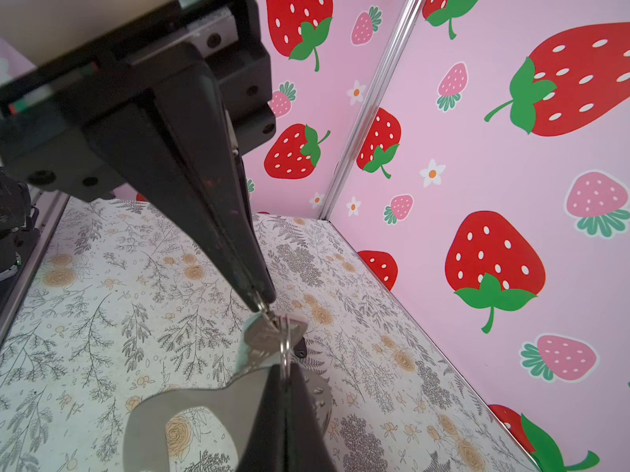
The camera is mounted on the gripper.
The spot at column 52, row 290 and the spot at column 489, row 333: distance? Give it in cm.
Straight-line distance, the spot at column 52, row 290 to the spot at column 489, row 333: 76.5 cm.
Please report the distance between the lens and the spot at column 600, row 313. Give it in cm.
In camera coordinates, the spot at column 600, row 313 has a depth of 45.5 cm.
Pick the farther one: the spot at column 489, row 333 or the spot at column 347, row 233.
Out of the spot at column 489, row 333 and the spot at column 347, row 233, the one further from the camera is the spot at column 347, row 233.
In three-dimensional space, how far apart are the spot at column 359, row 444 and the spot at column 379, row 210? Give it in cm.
The actual distance between the spot at column 359, row 444 and the spot at column 379, row 210 is close to 56.1 cm.
